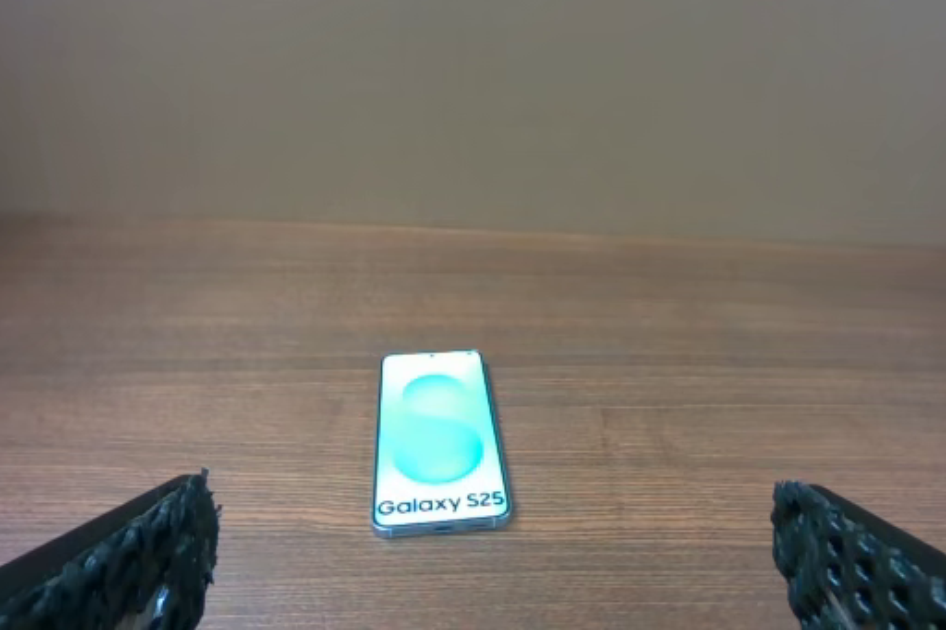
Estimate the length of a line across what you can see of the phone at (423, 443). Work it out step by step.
Physical span ≈ 7.0 cm
Edges: (375, 447), (498, 438)
Apparent span = √((498 - 375)² + (447 - 438)²) = 123 px
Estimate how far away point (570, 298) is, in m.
0.513
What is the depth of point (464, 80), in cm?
55.5
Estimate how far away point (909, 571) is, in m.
0.068
